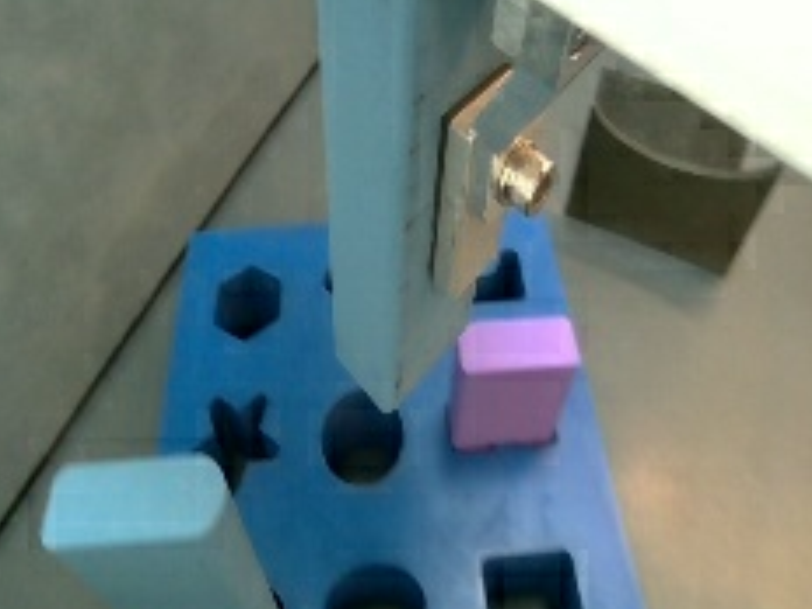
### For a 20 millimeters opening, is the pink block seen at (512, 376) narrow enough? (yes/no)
No

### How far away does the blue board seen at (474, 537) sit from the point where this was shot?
The blue board seen at (474, 537) lies at roughly 256 millimeters from the camera.

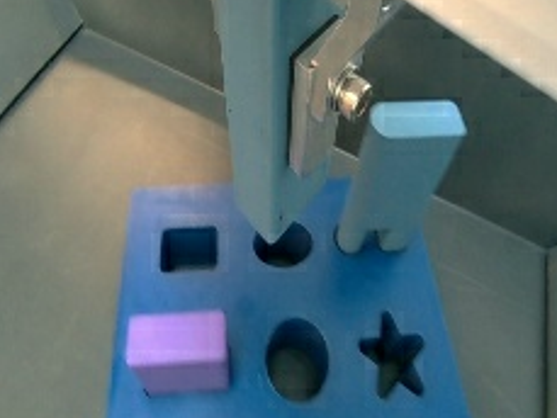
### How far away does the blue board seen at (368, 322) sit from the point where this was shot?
The blue board seen at (368, 322) lies at roughly 263 millimeters from the camera.

